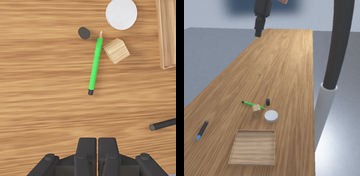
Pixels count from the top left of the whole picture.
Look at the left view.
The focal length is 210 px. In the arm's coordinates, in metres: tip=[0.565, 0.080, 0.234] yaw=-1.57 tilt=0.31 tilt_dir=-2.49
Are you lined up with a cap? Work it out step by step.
Cap: at (84, 33)
Going straight down, the gripper lands at: (66, 48)
Offset right in the image ~ 0.033 m
Offset up in the image ~ 0.034 m
Image right, in the arm's axes = (cos(yaw), sin(yaw)) = (cos(-1.57), sin(-1.57)) = (0.001, -1.000)
Image up, in the arm's axes = (-sin(yaw), cos(yaw)) = (1.000, 0.001)
Move = offset right * image right + offset up * image up = 0.033 * (0.001, -1.000) + 0.034 * (1.000, 0.001) = (0.034, -0.033) m
Goal = tip + move = (0.565, 0.080) + (0.034, -0.033) = (0.599, 0.047) m
Distance to move = sqrt(0.034**2 + (-0.033)**2) = 0.047 m
Lined up (within 0.02 m)? 0.047 >= 0.02, so no
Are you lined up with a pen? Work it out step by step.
Pen: at (95, 64)
Going straight down, the gripper lands at: (66, 48)
Offset right in the image ~ 0.058 m
Offset up in the image ~ -0.032 m
Image right, in the arm's axes = (cos(yaw), sin(yaw)) = (cos(-1.57), sin(-1.57)) = (0.001, -1.000)
Image up, in the arm's axes = (-sin(yaw), cos(yaw)) = (1.000, 0.001)
Move = offset right * image right + offset up * image up = 0.058 * (0.001, -1.000) + (-0.032) * (1.000, 0.001) = (-0.032, -0.058) m
Goal = tip + move = (0.565, 0.080) + (-0.032, -0.058) = (0.533, 0.022) m
Distance to move = sqrt((-0.032)**2 + (-0.058)**2) = 0.066 m
Lined up (within 0.02 m)? 0.066 >= 0.02, so no
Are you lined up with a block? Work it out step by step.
Block: at (116, 50)
Going straight down, the gripper lands at: (66, 48)
Offset right in the image ~ 0.094 m
Offset up in the image ~ -0.001 m
Image right, in the arm's axes = (cos(yaw), sin(yaw)) = (cos(-1.57), sin(-1.57)) = (0.001, -1.000)
Image up, in the arm's axes = (-sin(yaw), cos(yaw)) = (1.000, 0.001)
Move = offset right * image right + offset up * image up = 0.094 * (0.001, -1.000) + (-0.001) * (1.000, 0.001) = (-0.001, -0.094) m
Goal = tip + move = (0.565, 0.080) + (-0.001, -0.094) = (0.564, -0.014) m
Distance to move = sqrt((-0.001)**2 + (-0.094)**2) = 0.094 m
Lined up (within 0.02 m)? 0.094 >= 0.02, so no
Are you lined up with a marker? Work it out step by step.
Marker: at (164, 124)
Going straight down, the gripper lands at: (66, 48)
Offset right in the image ~ 0.230 m
Offset up in the image ~ -0.194 m
Image right, in the arm's axes = (cos(yaw), sin(yaw)) = (cos(-1.57), sin(-1.57)) = (0.001, -1.000)
Image up, in the arm's axes = (-sin(yaw), cos(yaw)) = (1.000, 0.001)
Move = offset right * image right + offset up * image up = 0.230 * (0.001, -1.000) + (-0.194) * (1.000, 0.001) = (-0.194, -0.230) m
Goal = tip + move = (0.565, 0.080) + (-0.194, -0.230) = (0.371, -0.150) m
Distance to move = sqrt((-0.194)**2 + (-0.230)**2) = 0.301 m
Lined up (within 0.02 m)? 0.301 >= 0.02, so no
